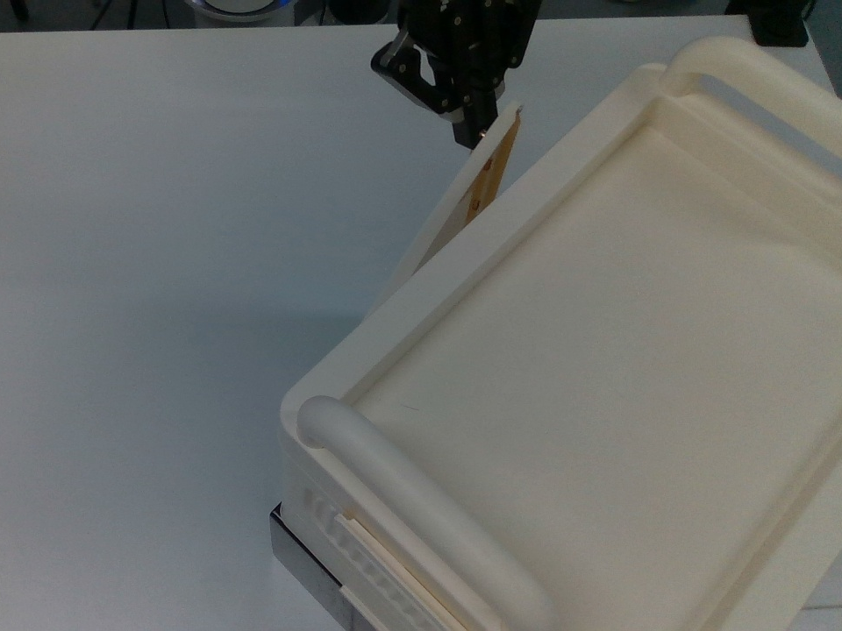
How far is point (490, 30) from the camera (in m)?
0.520
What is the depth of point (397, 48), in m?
0.506
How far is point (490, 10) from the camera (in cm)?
51.0
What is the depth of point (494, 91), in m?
0.554
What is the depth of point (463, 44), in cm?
51.5
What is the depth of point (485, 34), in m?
0.520
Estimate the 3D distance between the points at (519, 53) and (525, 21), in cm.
2.1
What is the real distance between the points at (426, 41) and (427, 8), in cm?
2.1
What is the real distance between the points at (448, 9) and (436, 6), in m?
0.010
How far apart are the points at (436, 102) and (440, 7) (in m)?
0.061
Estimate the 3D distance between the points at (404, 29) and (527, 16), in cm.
9.4
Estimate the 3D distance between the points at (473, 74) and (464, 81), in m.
0.028
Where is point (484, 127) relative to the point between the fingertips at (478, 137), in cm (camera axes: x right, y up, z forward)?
0.4, 0.7, -0.2
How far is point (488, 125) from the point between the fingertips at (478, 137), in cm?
1.2
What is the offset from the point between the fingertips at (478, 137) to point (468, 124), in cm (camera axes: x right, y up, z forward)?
-1.2, 0.5, -2.1
